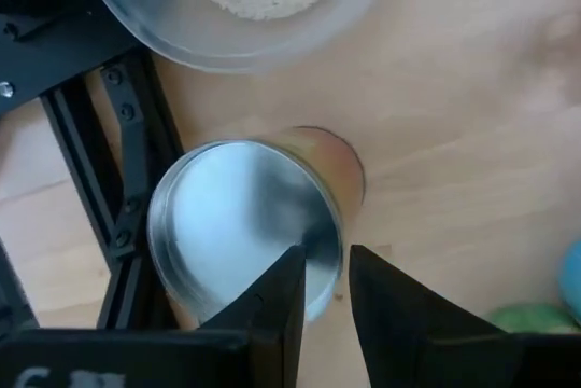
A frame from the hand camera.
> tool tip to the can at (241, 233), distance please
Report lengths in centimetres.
2.9
